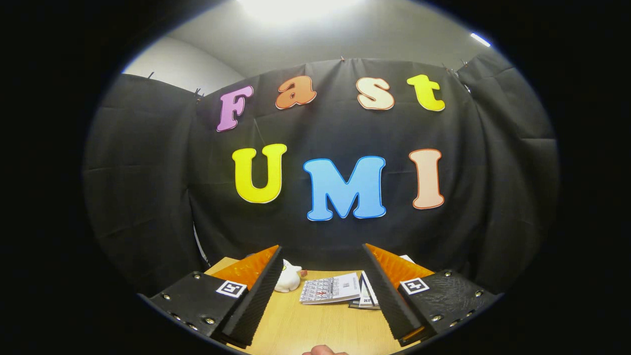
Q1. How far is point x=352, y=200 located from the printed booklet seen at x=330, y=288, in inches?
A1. roughly 17.1 inches

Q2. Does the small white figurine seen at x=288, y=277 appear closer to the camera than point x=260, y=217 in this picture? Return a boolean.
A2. true

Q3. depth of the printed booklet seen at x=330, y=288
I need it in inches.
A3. Somewhere near 19.6 inches.

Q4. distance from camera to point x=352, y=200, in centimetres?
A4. Close to 66.5 centimetres.

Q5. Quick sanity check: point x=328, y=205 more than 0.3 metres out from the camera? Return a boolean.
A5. true

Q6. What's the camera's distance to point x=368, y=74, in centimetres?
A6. 64.7 centimetres.

